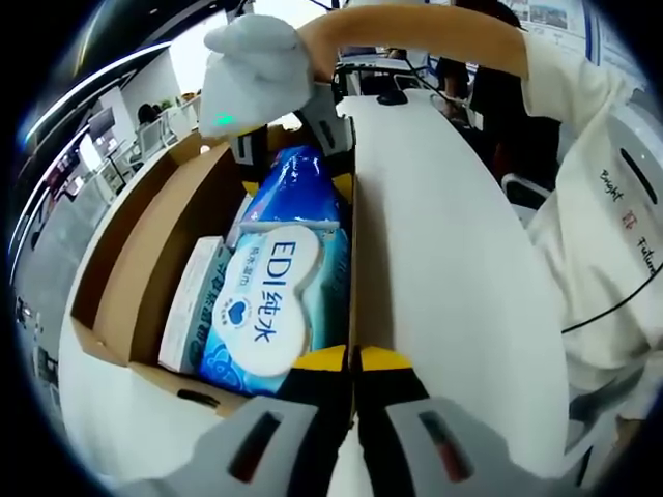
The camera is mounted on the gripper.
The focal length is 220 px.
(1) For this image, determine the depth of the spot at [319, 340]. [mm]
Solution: 121 mm
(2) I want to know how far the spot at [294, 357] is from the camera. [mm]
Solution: 106 mm
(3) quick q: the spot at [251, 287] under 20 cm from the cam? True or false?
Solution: True
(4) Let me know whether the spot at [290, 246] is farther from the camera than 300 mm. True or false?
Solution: False
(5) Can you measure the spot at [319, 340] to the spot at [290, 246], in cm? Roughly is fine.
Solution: 7 cm
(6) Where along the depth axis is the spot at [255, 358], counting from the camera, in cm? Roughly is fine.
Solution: 11 cm
